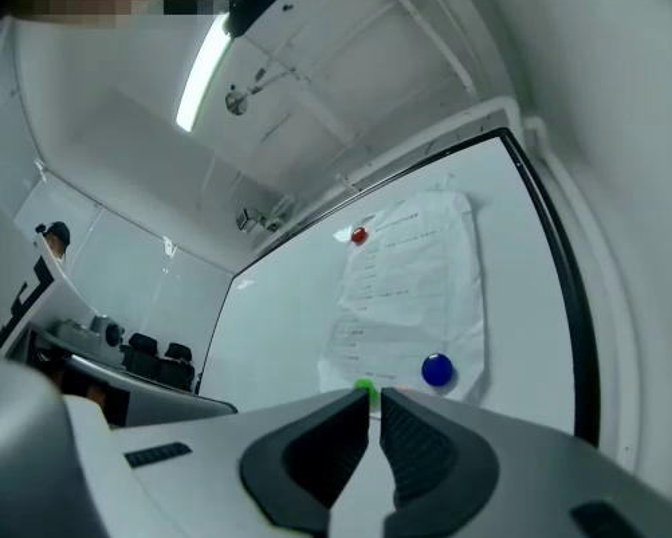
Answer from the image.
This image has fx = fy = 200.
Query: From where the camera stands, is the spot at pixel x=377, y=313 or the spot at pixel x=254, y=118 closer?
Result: The spot at pixel x=377, y=313 is closer to the camera.
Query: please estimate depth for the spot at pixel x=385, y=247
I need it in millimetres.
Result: Approximately 289 millimetres.
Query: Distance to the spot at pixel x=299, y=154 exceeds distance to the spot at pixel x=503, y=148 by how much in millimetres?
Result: Depth difference is 2251 millimetres.
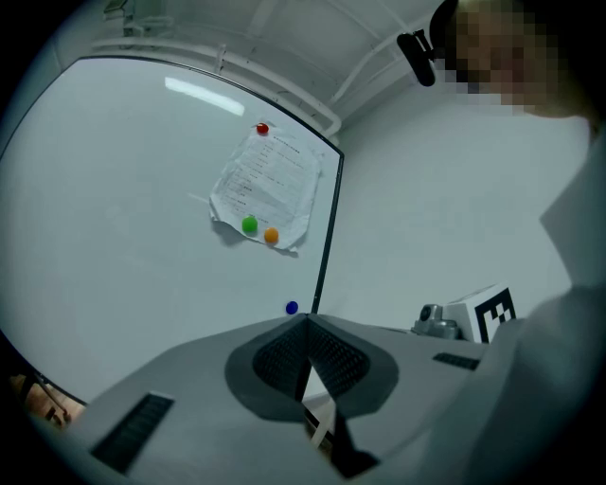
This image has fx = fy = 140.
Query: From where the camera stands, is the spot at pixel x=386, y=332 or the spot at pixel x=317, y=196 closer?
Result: The spot at pixel x=386, y=332 is closer to the camera.
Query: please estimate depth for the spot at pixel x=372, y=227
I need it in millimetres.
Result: Approximately 1091 millimetres.
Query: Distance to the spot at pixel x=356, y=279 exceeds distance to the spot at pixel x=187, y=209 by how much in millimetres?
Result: Depth difference is 871 millimetres.
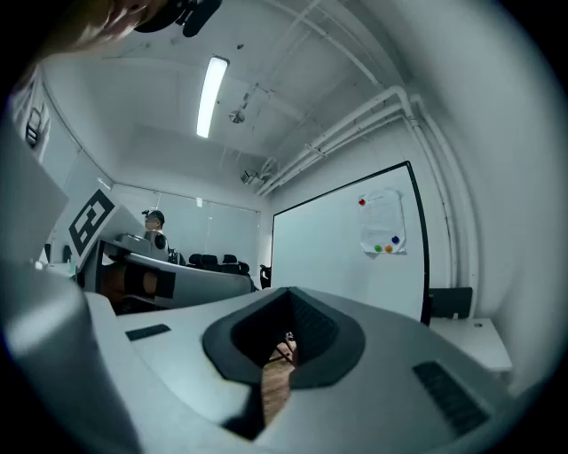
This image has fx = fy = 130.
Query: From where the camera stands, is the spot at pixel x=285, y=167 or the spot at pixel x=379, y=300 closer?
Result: The spot at pixel x=379, y=300 is closer to the camera.
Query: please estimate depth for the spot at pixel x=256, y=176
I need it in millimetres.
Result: Approximately 3082 millimetres.
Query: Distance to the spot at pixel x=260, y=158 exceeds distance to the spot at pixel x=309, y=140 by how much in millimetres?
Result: Depth difference is 1011 millimetres.
